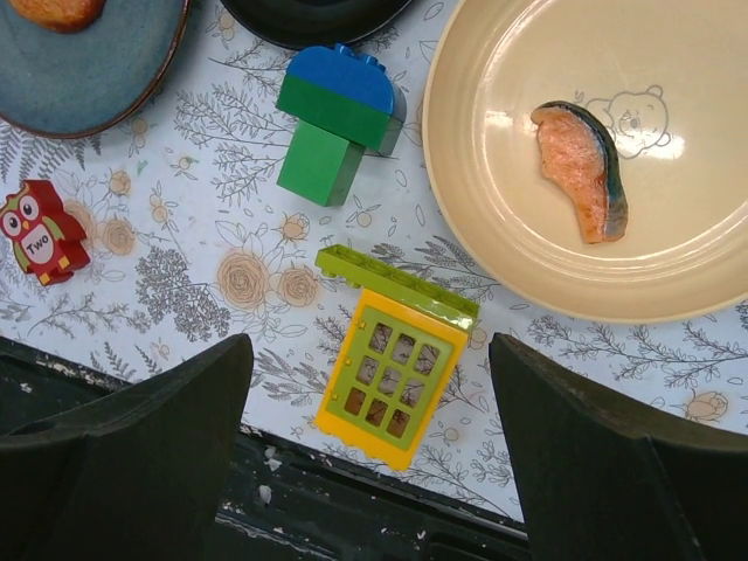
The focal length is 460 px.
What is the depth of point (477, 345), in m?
0.279
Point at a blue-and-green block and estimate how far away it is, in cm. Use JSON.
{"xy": [320, 166], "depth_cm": 25.0}
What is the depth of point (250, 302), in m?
0.317
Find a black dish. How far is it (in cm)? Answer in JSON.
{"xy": [292, 23], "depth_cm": 25.5}
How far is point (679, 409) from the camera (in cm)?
25.4
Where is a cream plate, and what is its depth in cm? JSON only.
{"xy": [658, 67], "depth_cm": 22.4}
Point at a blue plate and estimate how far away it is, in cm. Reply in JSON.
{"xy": [71, 87], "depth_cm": 30.6}
